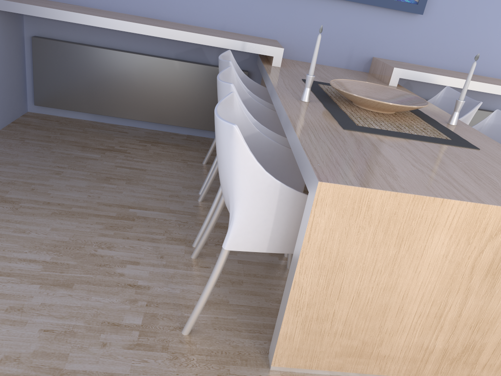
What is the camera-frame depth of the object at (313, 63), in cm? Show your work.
Opposite edges: (321, 25), (304, 102)
Real span across the view ≈ 36.5 cm
Span in pixels = √((321 - 304)² + (102 - 25)²) = 79 px
Focal length ≈ 430 px
Distance = focal length × real span / span in pixels = 430 × 36.5 / 79 = 198.7 cm
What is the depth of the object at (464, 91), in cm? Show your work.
Opposite edges: (479, 54), (451, 125)
Real span across the view ≈ 36.7 cm
Span in pixels = √((479 - 451)² + (125 - 54)²) = 76 px
Distance = focal length × real span / span in pixels = 430 × 36.7 / 76 = 207.6 cm
